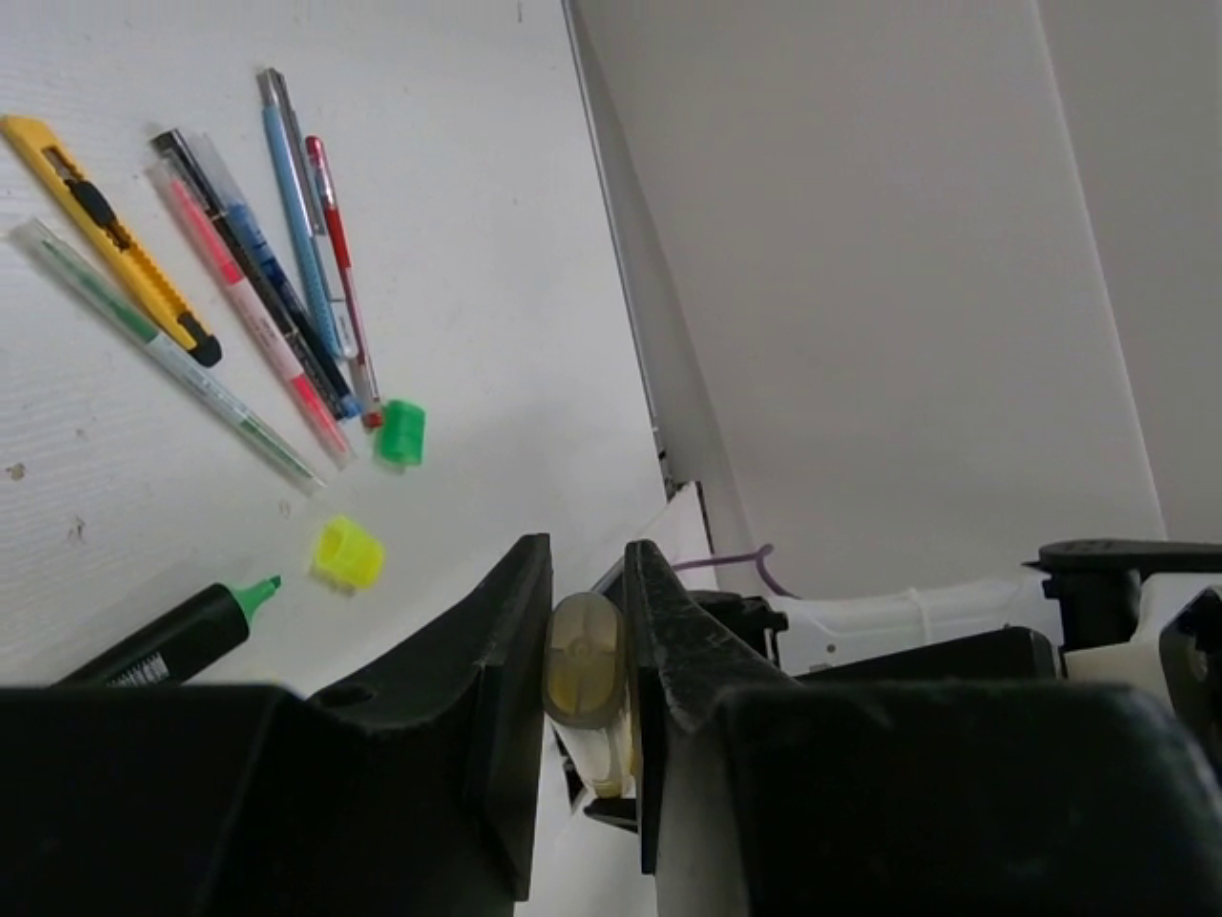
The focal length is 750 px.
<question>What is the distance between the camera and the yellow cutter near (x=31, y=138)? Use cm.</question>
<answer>25.6 cm or so.</answer>
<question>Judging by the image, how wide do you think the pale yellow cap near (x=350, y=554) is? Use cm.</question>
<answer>That'd be about 3.2 cm.</answer>
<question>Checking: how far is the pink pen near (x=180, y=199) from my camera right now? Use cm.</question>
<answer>I'd estimate 30.6 cm.</answer>
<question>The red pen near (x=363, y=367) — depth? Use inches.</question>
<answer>It's roughly 15.4 in from the lens.</answer>
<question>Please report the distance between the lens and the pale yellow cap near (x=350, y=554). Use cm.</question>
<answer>36.6 cm or so.</answer>
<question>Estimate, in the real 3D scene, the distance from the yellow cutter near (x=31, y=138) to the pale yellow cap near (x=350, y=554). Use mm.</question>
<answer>Estimated: 204 mm.</answer>
